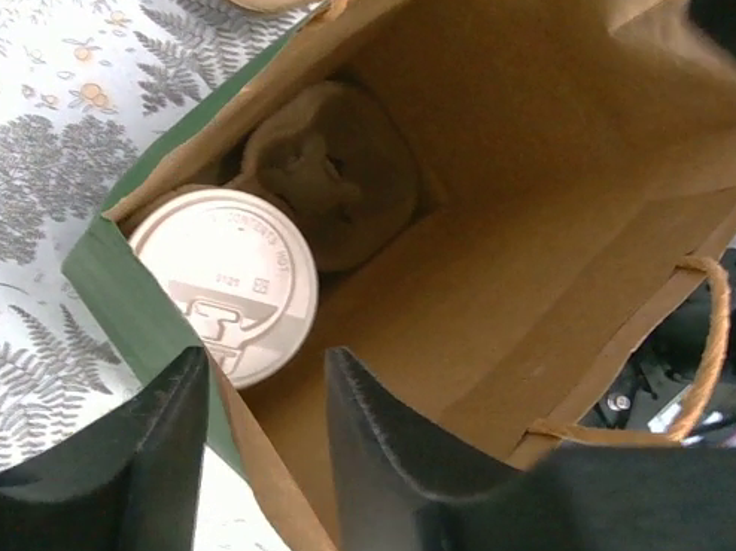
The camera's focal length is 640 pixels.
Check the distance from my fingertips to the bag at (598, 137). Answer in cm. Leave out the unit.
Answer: 20.5
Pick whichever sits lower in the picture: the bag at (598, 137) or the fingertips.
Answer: the fingertips
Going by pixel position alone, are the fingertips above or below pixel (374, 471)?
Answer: above
